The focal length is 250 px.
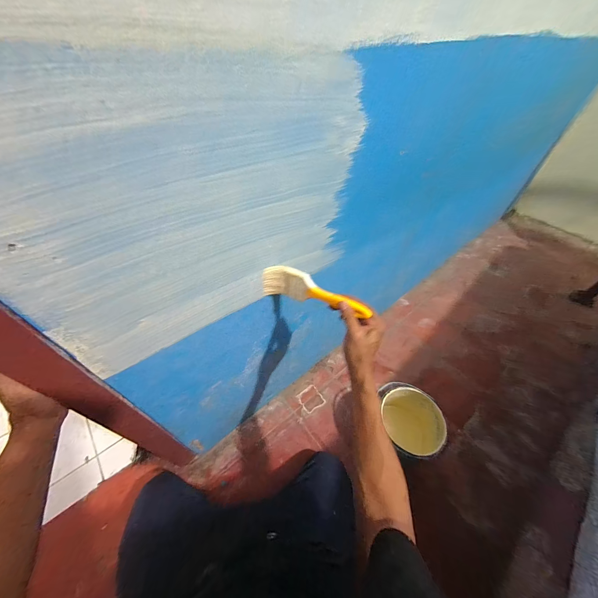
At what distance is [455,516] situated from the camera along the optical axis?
0.727 metres

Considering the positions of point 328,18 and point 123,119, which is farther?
point 328,18

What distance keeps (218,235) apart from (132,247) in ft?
0.348

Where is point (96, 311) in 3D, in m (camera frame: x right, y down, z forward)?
(-0.245, 0.015, 0.307)

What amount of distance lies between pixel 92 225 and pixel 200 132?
0.476 ft

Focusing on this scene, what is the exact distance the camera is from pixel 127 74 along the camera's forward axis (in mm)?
207

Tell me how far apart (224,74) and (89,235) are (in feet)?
0.683

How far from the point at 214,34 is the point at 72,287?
11.18 inches

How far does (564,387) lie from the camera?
0.901 meters

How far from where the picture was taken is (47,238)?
23.5 centimetres

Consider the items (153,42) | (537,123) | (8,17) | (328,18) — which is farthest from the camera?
(537,123)

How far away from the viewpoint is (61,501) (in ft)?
2.276

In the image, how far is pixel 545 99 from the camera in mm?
875

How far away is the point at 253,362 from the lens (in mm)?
633

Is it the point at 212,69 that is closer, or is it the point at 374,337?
the point at 212,69

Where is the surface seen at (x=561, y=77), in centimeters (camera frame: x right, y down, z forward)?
(84.0, -70.9, 81.0)

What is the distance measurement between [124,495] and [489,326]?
1.457 metres

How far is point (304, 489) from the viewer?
0.603 m

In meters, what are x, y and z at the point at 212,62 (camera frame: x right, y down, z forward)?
(-0.081, -0.221, 0.237)

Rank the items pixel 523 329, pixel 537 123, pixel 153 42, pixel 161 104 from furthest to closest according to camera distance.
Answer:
pixel 523 329 → pixel 537 123 → pixel 161 104 → pixel 153 42

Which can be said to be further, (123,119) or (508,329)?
(508,329)

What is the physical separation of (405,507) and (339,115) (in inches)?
22.83

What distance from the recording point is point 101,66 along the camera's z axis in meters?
0.195
